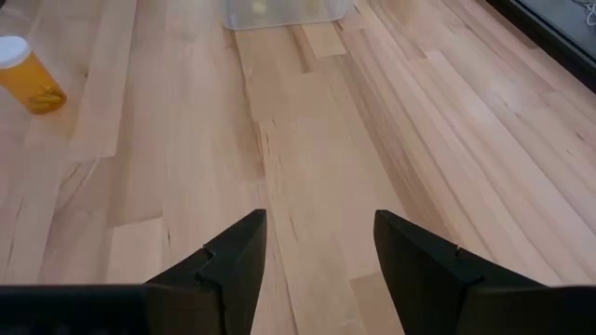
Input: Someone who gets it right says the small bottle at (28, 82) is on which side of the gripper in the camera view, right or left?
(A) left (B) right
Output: A
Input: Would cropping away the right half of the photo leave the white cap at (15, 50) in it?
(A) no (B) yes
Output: B
